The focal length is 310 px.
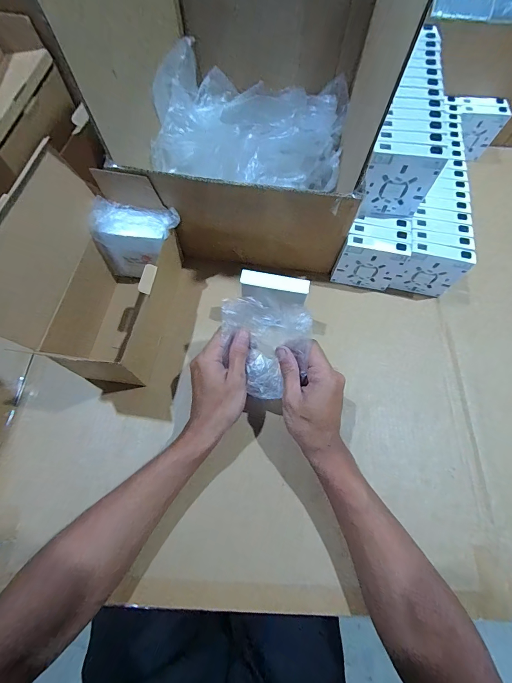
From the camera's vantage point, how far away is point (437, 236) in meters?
0.419

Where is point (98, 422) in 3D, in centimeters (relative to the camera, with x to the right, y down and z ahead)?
(-20.2, 10.4, 39.3)

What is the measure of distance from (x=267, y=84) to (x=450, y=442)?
2.004 ft

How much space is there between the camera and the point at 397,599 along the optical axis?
28.4cm

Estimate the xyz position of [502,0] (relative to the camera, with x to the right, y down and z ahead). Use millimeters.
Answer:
(1395, -1931, 1736)

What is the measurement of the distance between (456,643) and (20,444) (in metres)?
0.492

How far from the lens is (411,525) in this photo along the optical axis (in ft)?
1.184

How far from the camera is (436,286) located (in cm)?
46.0

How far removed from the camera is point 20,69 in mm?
475

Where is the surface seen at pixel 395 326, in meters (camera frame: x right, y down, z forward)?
(0.210, -0.023, 0.461)

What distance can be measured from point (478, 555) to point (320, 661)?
218 millimetres

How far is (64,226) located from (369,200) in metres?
0.382

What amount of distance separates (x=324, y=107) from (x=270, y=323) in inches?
16.69

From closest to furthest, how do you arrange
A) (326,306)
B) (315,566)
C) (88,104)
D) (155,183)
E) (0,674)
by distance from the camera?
(0,674), (88,104), (315,566), (155,183), (326,306)

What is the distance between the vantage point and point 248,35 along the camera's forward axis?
45.9cm

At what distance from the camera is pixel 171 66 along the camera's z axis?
17.32 inches

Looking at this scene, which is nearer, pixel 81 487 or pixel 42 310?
pixel 42 310

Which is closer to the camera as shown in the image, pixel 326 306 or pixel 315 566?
pixel 315 566

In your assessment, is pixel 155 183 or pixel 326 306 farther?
pixel 326 306

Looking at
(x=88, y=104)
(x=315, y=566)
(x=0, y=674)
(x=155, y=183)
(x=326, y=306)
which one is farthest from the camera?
(x=326, y=306)

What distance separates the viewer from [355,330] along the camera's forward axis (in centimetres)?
45.7

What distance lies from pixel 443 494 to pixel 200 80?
701 mm

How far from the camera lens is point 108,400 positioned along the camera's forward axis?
401 millimetres
